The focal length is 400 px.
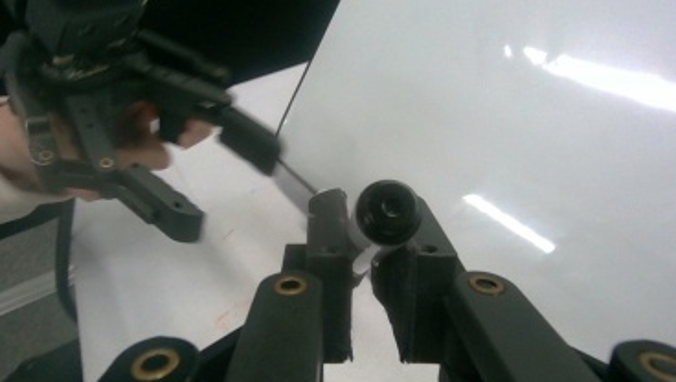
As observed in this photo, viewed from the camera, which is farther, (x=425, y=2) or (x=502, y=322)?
(x=425, y=2)

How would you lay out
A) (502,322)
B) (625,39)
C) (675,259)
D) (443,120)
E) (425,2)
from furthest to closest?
(425,2) → (443,120) → (625,39) → (675,259) → (502,322)

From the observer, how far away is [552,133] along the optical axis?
201 millimetres

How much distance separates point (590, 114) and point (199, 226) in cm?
19.1

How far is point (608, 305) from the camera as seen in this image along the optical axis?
0.170 m

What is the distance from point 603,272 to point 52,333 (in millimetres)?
1373

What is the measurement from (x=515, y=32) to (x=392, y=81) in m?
0.084

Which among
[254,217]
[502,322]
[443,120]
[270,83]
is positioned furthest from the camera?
[270,83]

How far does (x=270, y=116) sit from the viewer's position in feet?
1.587

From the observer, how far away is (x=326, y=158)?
31.3 cm

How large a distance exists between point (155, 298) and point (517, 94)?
0.269 metres

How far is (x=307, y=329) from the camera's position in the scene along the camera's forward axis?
0.198 feet

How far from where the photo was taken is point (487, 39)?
237 mm

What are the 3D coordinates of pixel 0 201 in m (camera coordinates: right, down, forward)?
(-0.224, 0.007, 0.257)

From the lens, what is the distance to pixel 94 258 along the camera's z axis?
316 millimetres

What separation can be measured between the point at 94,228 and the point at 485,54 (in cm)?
34.0

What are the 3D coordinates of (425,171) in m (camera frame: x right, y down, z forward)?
(0.054, -0.012, 0.248)

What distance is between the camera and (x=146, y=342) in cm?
5.9

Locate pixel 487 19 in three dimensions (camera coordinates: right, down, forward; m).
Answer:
(0.089, -0.102, 0.240)

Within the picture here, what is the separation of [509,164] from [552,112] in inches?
1.25

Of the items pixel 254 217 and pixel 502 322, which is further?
pixel 254 217

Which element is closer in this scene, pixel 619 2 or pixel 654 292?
pixel 654 292

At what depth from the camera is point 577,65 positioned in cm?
20.0
